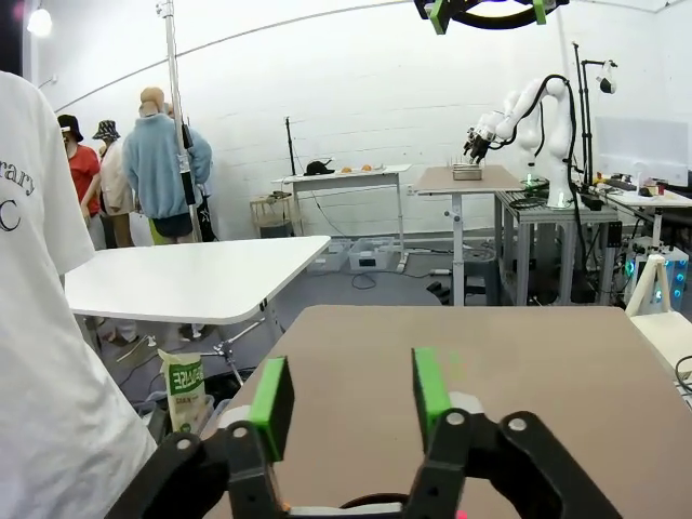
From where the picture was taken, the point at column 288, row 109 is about 417.6 cm away.
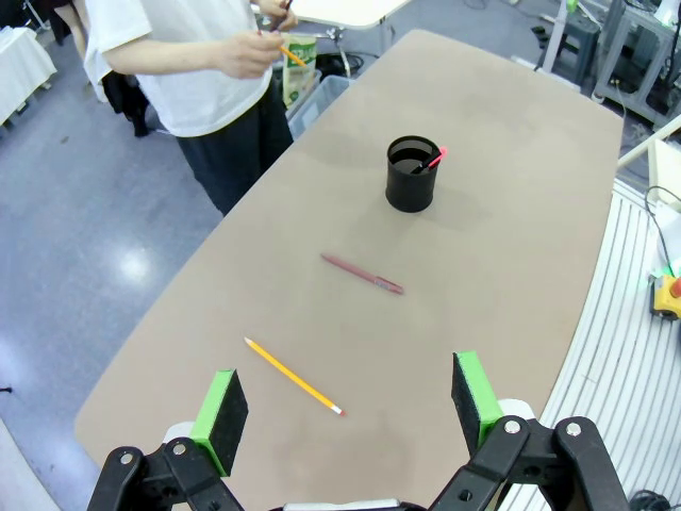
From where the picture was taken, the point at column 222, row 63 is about 56.0 cm away.
